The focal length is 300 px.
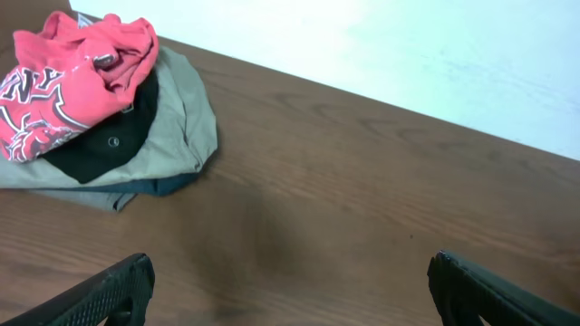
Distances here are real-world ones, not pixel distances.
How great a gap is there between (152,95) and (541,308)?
440 millimetres

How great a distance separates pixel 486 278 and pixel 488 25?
2.208 ft

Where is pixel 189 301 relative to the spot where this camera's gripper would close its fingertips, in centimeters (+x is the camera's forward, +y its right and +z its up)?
(26.9, -12.6, -13.8)

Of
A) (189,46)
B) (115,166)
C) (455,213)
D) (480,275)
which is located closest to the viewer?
(480,275)

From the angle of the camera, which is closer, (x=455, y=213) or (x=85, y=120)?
(x=85, y=120)

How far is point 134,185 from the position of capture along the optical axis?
1.316 feet

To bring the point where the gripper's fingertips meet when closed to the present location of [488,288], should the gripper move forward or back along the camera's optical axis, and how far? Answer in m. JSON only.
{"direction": "back", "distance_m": 0.026}

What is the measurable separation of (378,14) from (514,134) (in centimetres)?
47.9

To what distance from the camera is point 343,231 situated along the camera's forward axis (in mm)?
478

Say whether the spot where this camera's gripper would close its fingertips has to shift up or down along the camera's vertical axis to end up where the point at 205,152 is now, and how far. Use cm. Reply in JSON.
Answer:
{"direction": "up", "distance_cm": 5.0}

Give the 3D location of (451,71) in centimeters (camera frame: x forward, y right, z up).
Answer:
(64.6, 35.3, 20.5)

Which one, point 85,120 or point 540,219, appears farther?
point 540,219

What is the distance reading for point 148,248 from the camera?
391 mm

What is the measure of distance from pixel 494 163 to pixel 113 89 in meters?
0.77

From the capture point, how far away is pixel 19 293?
32.9cm

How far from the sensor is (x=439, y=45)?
2.003 ft

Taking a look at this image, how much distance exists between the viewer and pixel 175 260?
1.280 ft

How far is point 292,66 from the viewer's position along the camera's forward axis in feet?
2.30

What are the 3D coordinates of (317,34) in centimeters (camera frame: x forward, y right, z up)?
(63.6, 5.6, 27.9)

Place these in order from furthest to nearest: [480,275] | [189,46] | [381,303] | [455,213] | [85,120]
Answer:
[189,46] > [455,213] > [381,303] > [85,120] > [480,275]

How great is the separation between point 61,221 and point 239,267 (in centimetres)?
24.5

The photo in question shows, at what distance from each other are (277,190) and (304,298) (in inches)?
6.88

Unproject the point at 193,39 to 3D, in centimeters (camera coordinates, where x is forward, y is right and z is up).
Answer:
(69.7, -23.5, 29.6)

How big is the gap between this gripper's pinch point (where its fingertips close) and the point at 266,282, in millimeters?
332

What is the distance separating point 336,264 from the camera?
1.441 feet

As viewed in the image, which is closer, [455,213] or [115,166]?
[115,166]

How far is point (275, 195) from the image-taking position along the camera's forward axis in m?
0.49
